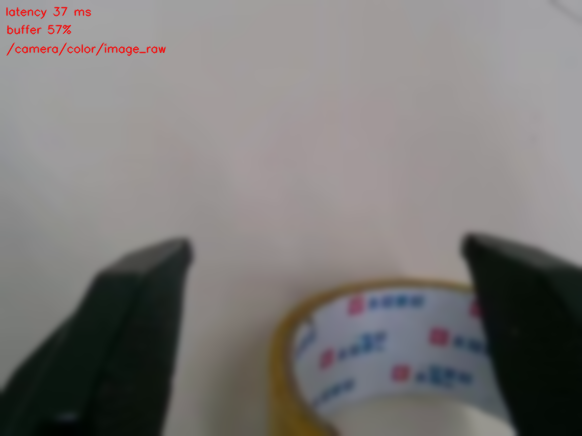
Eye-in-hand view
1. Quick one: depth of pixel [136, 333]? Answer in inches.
roughly 2.7 inches
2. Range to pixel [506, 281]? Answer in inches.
roughly 3.2 inches
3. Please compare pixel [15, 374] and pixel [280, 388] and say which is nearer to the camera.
pixel [15, 374]
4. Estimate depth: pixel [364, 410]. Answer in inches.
roughly 5.7 inches
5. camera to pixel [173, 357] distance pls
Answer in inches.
roughly 3.4 inches
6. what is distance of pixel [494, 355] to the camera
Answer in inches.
roughly 3.4 inches
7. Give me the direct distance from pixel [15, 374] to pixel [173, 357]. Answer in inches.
roughly 1.1 inches
